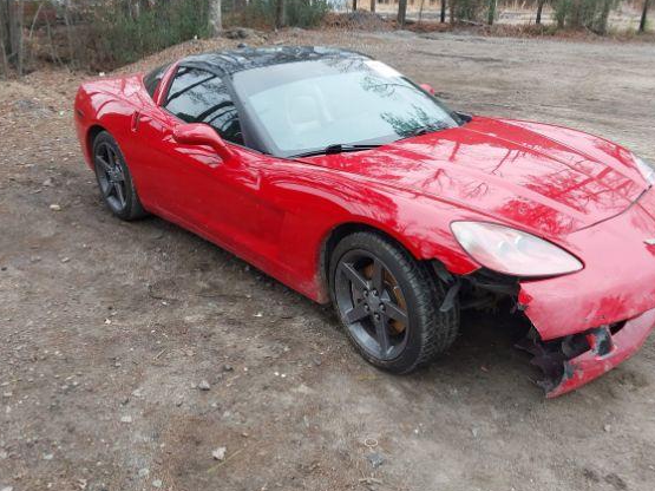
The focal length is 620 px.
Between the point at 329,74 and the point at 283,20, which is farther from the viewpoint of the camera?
the point at 283,20

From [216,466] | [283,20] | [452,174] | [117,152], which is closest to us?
[216,466]

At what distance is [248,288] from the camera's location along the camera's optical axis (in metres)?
3.85

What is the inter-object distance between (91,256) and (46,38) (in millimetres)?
10343

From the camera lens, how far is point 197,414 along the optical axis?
9.05ft

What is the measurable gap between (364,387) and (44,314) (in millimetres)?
1960

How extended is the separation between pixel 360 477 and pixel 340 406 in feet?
1.40

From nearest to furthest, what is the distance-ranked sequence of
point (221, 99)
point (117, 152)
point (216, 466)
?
point (216, 466)
point (221, 99)
point (117, 152)

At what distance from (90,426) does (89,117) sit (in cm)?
302

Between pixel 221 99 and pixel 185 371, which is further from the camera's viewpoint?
pixel 221 99

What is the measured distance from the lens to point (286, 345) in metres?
3.25

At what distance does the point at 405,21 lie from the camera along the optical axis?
20484 millimetres

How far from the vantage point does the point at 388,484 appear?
7.75 feet

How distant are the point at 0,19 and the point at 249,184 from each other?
10412mm

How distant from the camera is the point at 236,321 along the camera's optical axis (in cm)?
349

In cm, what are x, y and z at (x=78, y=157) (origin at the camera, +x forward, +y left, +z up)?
(650, 261, 92)

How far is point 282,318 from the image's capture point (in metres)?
3.51

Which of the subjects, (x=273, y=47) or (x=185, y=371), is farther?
(x=273, y=47)

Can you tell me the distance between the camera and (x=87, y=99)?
5005 mm

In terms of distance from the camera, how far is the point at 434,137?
351 centimetres

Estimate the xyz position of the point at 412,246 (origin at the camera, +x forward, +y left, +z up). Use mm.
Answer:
(2588, -358, -2)

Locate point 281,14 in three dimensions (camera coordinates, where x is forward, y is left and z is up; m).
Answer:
(17.50, 1.31, 6.60)

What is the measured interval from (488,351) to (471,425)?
582mm
